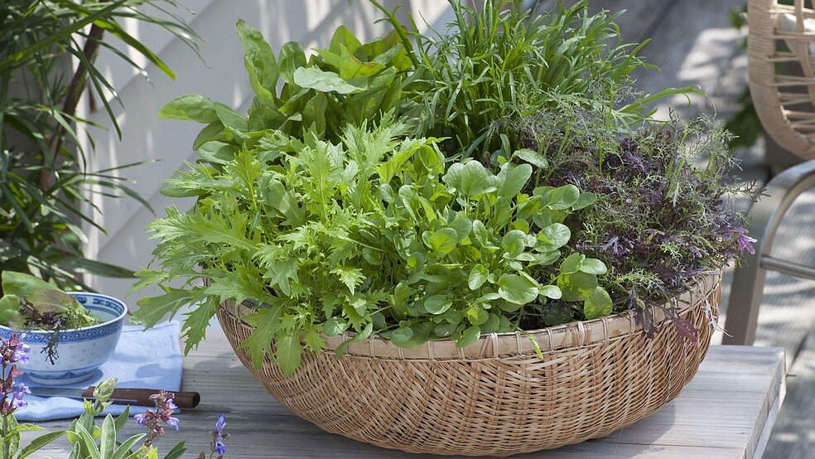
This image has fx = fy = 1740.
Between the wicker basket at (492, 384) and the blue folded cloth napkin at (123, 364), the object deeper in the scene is the blue folded cloth napkin.
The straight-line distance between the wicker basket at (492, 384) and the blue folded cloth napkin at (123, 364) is 0.537 m.
